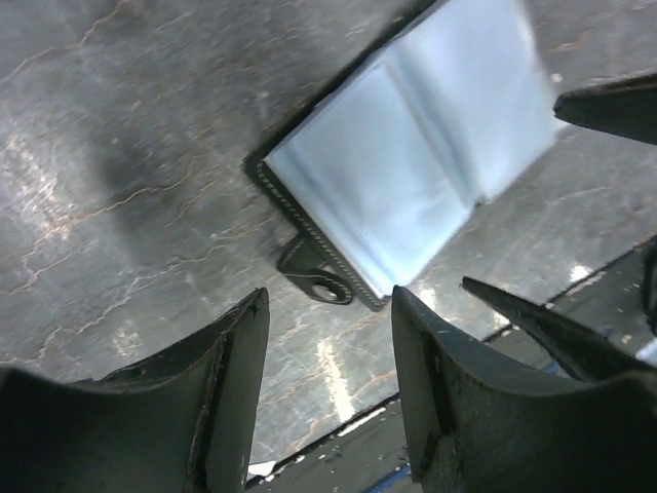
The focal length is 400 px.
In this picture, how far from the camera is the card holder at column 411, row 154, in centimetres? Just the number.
18.6

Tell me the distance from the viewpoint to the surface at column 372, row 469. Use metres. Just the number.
0.253

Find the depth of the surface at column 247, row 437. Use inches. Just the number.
4.3

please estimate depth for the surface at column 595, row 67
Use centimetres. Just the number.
24.1

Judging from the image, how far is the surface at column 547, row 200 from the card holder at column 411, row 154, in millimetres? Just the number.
124

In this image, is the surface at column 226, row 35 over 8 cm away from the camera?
Yes.

